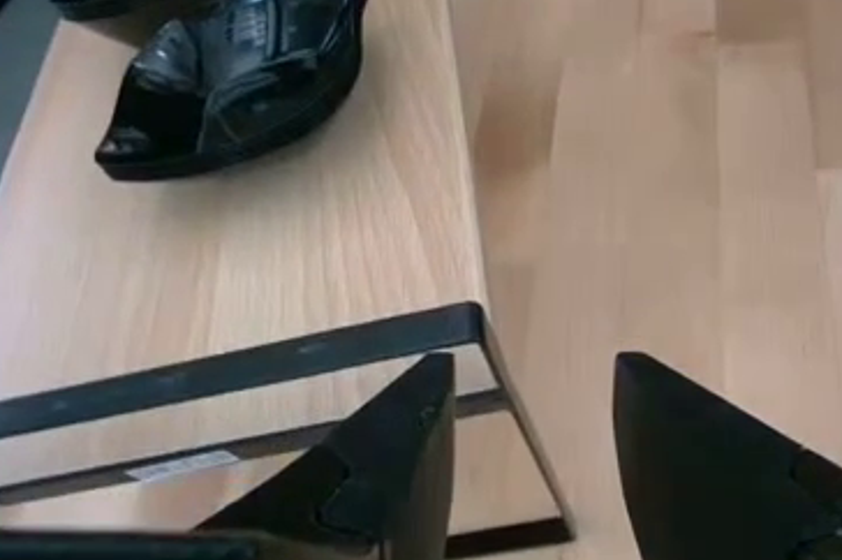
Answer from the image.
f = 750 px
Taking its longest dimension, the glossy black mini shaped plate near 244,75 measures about 9.5 cm.
